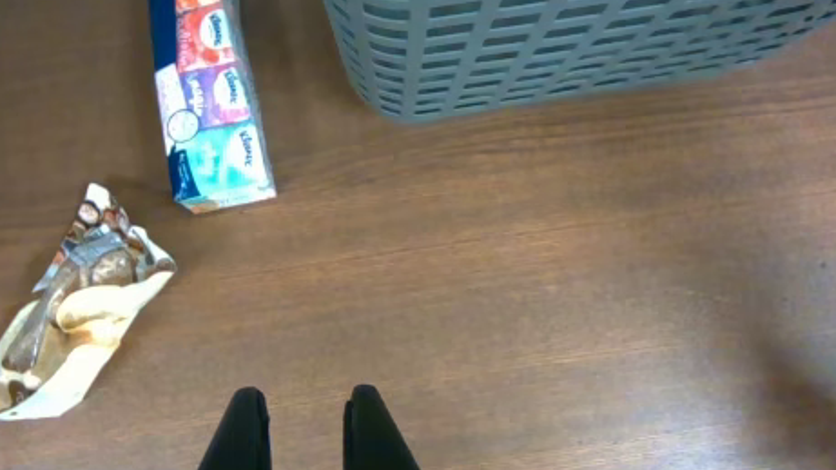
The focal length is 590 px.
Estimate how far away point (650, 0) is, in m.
0.32
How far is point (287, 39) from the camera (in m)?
0.54
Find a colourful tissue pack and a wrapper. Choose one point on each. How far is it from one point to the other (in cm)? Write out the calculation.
Colourful tissue pack: at (209, 102), depth: about 46.5 cm
Wrapper: at (107, 273), depth: about 44.5 cm
Difference across the image: about 15.1 cm
Depth difference = 46.5 - 44.5 = 2.0 cm
Straight-line distance = sqrt(difference across the image^2 + depth difference^2) = sqrt(15.1^2 + 2.0^2) = 15.2 cm
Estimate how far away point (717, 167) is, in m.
0.48
